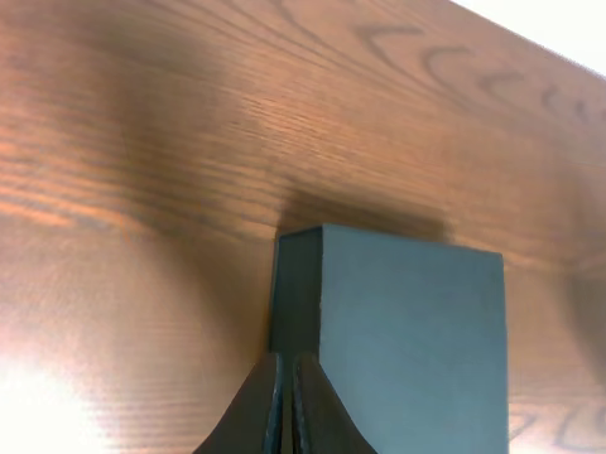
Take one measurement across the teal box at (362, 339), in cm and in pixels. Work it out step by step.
Actual span ~ 21.4 cm
Endpoints: (270, 339), (505, 339)
Apparent span = 505 - 270 = 235 px
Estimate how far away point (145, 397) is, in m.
0.31
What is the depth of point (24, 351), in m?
0.28
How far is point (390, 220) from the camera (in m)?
0.44
